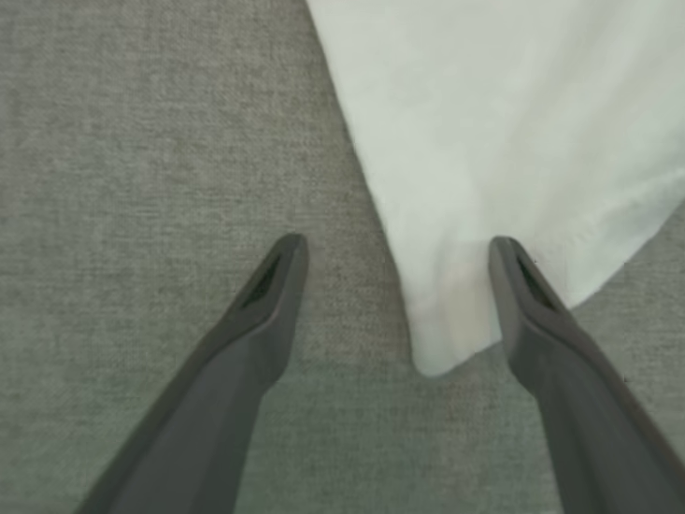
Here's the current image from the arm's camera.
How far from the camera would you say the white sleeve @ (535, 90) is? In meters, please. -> roughly 0.106 m
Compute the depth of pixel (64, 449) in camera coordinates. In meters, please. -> roughly 0.104 m
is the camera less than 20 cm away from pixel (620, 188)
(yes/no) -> yes
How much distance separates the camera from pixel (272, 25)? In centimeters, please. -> roughly 10.7 cm
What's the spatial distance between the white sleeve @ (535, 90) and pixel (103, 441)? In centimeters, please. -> roughly 12.8 cm
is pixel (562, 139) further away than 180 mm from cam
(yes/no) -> no
